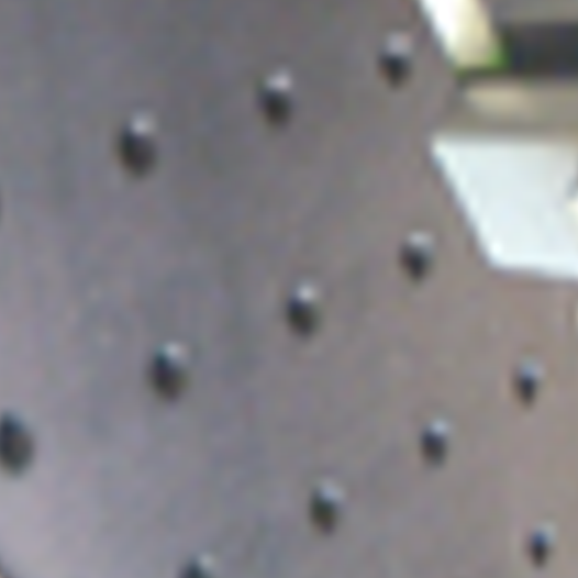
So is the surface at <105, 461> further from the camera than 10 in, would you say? No
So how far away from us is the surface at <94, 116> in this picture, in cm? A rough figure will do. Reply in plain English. The z-distance from the camera to the surface at <94, 116> is 15 cm.
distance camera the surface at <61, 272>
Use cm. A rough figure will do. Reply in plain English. Seen from the camera, the surface at <61, 272> lies at a depth of 15 cm.
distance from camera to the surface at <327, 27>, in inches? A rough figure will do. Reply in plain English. From the viewpoint of this photo, the surface at <327, 27> is 7 in away.
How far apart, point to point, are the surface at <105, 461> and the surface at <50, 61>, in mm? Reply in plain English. The real-world distance between the surface at <105, 461> and the surface at <50, 61> is approximately 40 mm.
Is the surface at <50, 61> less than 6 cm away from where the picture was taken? No
